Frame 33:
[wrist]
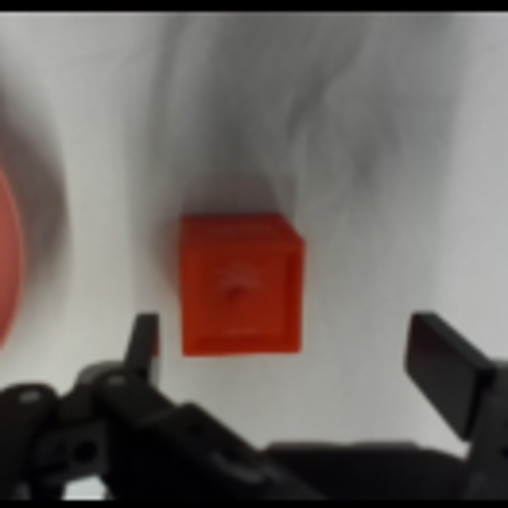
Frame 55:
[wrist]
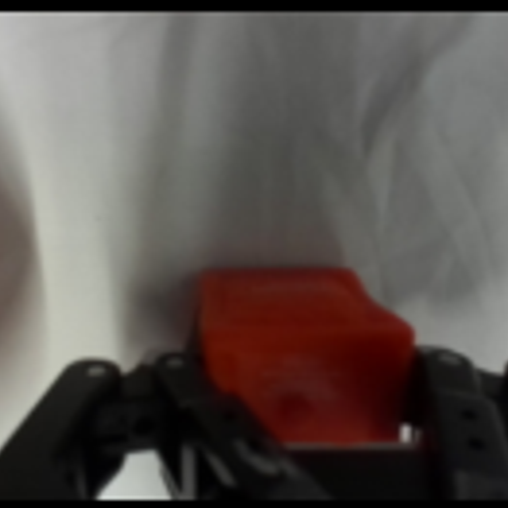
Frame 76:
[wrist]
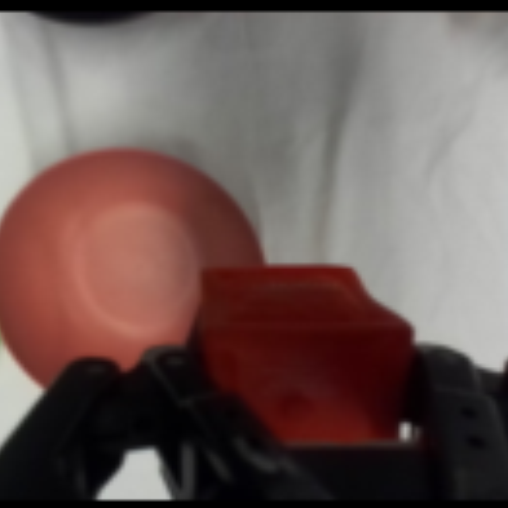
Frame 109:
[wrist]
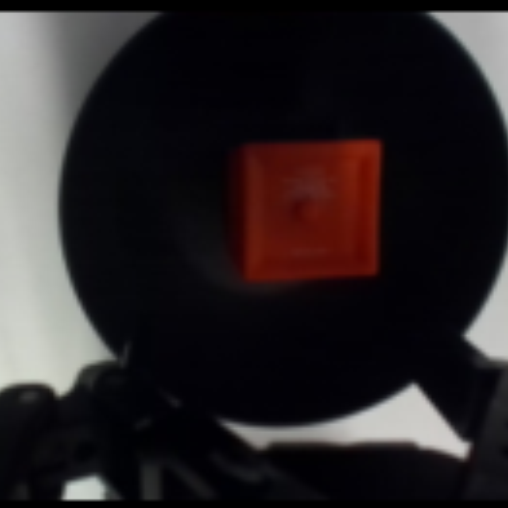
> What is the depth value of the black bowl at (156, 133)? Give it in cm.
21.8cm
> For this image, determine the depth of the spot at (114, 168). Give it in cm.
20.1cm
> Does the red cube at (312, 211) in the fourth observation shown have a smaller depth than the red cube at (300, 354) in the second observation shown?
No
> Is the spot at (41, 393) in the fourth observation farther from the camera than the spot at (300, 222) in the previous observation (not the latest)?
No
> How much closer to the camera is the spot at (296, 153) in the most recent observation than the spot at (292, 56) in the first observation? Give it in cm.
4.1cm
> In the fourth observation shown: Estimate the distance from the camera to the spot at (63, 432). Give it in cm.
9.4cm
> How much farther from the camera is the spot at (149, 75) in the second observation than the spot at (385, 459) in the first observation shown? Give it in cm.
6.1cm
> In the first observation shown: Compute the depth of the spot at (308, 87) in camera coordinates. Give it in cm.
23.4cm
